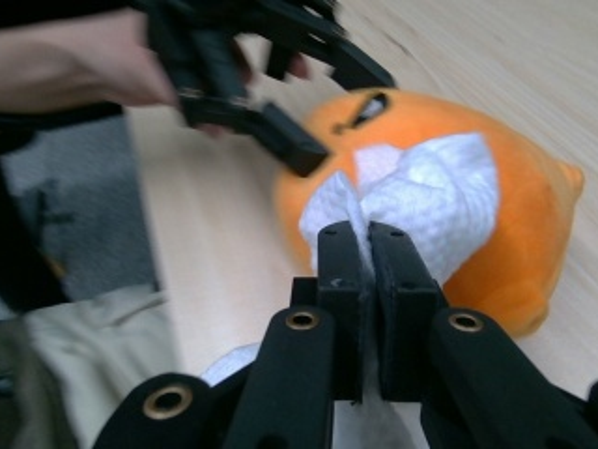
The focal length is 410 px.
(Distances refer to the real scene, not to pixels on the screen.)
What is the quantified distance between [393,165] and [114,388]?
0.29 meters

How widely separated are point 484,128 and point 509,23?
0.981 ft

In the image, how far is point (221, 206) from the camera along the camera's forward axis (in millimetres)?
297

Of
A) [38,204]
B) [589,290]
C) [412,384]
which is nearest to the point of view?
[412,384]

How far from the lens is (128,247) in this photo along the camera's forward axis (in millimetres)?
1201

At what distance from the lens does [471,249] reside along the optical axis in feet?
0.42

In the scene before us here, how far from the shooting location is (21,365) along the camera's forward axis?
0.33m

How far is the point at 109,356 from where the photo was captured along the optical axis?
13.37 inches

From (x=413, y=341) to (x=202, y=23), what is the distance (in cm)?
18.3

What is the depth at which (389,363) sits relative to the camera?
7.5cm

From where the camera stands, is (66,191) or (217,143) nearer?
(217,143)

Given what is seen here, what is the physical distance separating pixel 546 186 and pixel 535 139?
0.16m

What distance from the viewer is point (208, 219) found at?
292 millimetres

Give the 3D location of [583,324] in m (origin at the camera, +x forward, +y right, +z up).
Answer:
(0.202, 0.148, -0.052)

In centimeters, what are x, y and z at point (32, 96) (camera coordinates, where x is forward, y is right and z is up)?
(26.4, -16.8, 8.1)

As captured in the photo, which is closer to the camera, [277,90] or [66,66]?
[66,66]

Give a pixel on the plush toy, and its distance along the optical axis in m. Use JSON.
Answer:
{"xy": [503, 216], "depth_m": 0.135}

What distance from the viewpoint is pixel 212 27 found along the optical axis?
0.656 feet

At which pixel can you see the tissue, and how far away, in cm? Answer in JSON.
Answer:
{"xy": [432, 191], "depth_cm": 12.3}
